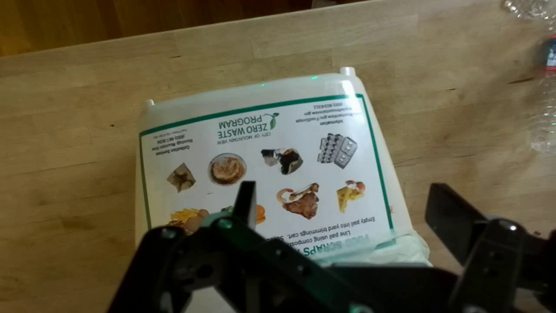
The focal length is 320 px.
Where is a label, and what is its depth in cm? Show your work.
Location: (296, 144)
Endpoints: (145, 206), (379, 162)
Size in pixels = √((379 - 145)² + (206 - 162)²) = 238 px
True size ≈ 19.2 cm
Depth = focal length × true size / size in pixels = 320 × 19.2 / 238 = 25.8 cm
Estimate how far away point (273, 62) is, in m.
0.38
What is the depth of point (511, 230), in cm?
11.2
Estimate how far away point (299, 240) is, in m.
0.24
